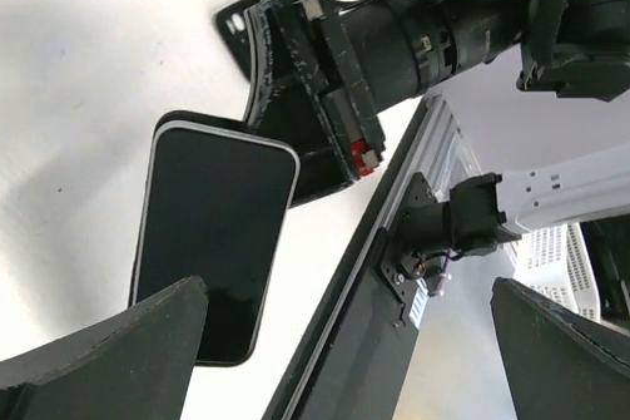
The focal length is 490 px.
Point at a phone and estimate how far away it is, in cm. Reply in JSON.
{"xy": [221, 184], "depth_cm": 24.7}
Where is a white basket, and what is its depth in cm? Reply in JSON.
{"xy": [552, 266], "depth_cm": 88.0}
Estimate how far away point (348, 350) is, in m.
0.514
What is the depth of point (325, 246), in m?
0.517
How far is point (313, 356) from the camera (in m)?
0.477
